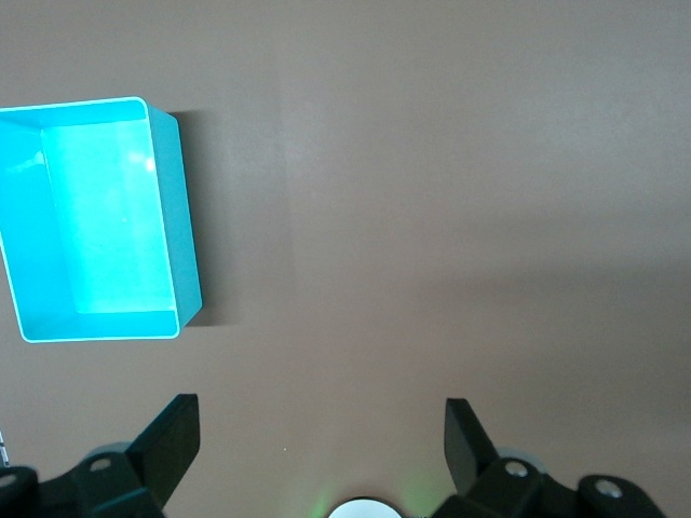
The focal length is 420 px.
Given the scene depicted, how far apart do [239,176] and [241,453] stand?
0.48 meters

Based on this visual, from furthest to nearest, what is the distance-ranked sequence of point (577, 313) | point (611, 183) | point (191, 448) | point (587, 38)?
1. point (577, 313)
2. point (611, 183)
3. point (587, 38)
4. point (191, 448)

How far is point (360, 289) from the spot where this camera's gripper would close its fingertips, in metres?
0.49

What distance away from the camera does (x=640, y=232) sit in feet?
1.98

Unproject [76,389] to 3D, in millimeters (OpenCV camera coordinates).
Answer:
(-479, 221, 729)

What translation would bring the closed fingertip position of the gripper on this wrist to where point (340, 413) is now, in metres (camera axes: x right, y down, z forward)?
(-0.004, 0.189, 0.535)

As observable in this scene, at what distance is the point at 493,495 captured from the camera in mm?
94

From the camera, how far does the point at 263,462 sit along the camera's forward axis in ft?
2.40

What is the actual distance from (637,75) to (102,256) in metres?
0.84

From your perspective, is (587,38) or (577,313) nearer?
(587,38)

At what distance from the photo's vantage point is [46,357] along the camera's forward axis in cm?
72.0

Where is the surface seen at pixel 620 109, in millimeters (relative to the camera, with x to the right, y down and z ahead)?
(374, -212, 571)

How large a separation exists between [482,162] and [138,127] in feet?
1.68

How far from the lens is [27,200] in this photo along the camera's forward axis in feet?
2.03

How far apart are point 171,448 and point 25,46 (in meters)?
0.75

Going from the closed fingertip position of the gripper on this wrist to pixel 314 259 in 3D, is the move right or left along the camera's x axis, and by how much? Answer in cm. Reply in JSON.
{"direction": "left", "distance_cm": 4.2}

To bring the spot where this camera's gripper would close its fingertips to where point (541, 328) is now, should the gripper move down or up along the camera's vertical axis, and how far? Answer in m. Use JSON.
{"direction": "down", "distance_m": 0.038}

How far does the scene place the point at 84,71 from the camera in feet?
2.02

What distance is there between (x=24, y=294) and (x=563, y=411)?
84.5cm

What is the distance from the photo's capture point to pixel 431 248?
63.1 centimetres

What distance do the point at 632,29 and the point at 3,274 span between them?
1.02m

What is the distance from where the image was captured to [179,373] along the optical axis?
70.8 centimetres

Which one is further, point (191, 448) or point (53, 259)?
point (53, 259)

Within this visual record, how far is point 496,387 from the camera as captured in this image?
669mm

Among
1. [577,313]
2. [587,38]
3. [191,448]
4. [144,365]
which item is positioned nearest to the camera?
[191,448]

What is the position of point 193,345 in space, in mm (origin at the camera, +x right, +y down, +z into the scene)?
(-258, 137, 695)

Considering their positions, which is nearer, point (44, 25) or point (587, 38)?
point (587, 38)
